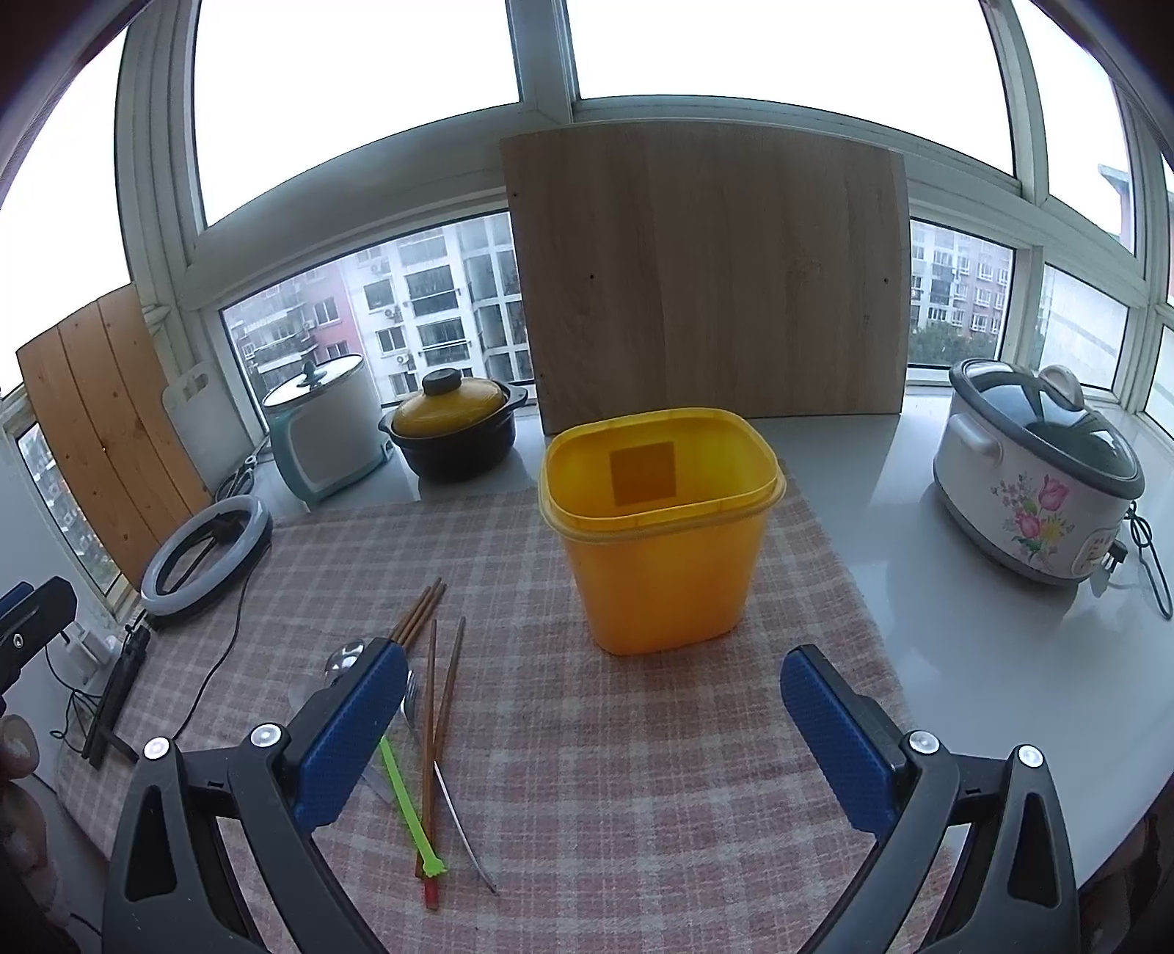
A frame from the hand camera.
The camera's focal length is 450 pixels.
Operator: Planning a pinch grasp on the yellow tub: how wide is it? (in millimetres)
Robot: Looks like 119 mm.
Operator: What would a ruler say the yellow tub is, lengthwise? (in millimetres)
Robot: Somewhere around 172 mm.
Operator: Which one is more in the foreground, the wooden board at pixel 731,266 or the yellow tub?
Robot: That would be the yellow tub.
